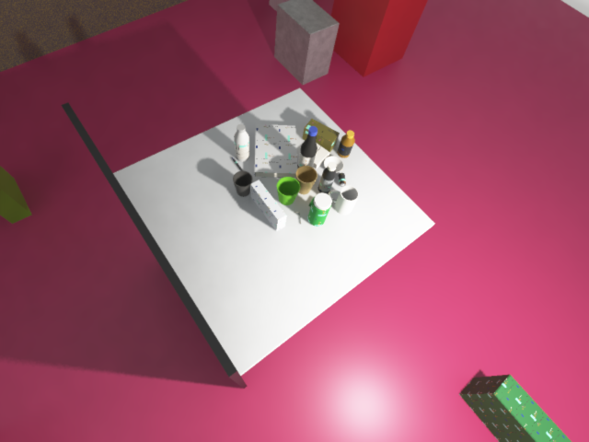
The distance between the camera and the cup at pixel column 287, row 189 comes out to 1.26 metres.
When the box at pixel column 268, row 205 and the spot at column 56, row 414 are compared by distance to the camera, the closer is the box at pixel column 268, row 205.
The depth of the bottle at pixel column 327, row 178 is 1.21 metres.
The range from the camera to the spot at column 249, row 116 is 1.44 metres.
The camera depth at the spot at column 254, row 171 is 1.31 metres.
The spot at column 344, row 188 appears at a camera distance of 1.21 metres.
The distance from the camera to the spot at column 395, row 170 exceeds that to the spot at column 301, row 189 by 1.21 metres.
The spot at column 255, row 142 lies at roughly 1.34 metres from the camera.
